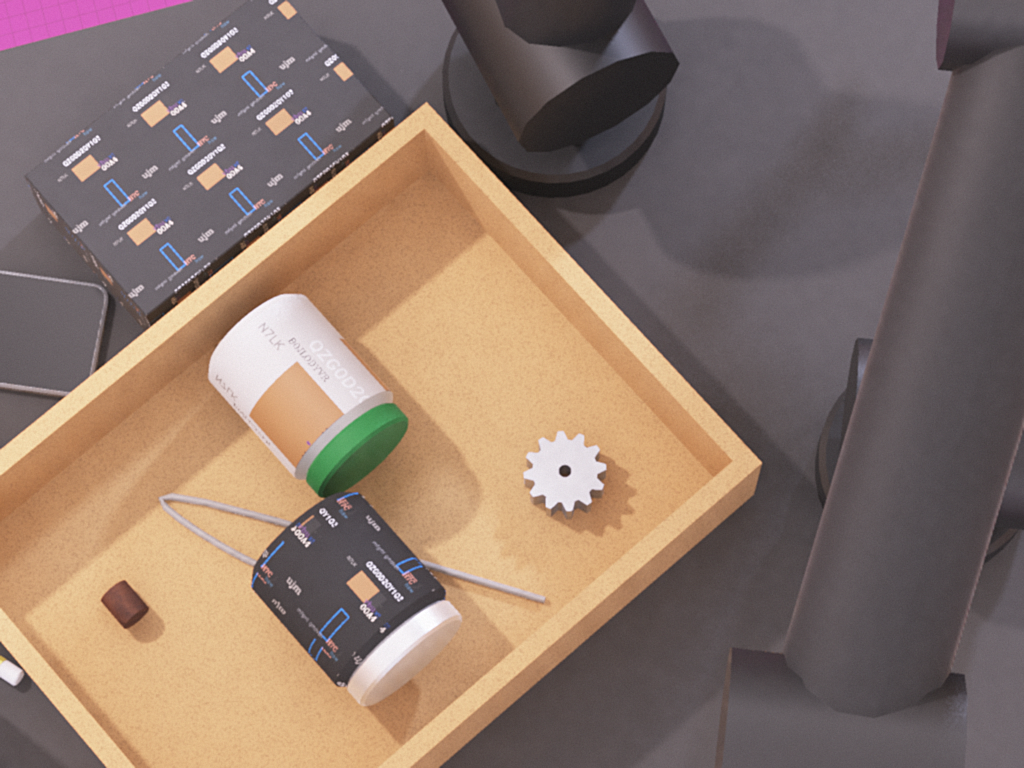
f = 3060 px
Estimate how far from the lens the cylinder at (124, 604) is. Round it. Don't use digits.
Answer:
One hundred eighty-two centimetres.
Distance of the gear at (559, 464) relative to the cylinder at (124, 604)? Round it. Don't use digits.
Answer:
Twenty-seven centimetres.
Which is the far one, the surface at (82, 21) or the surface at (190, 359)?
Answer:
The surface at (82, 21).
